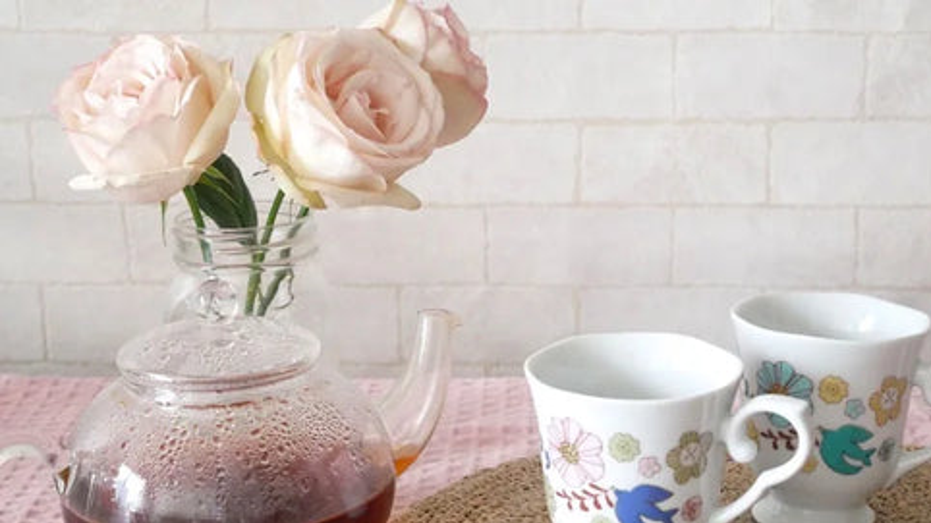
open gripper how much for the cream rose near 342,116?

74 mm

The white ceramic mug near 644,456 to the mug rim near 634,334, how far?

90 mm

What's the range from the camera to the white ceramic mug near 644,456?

886 mm

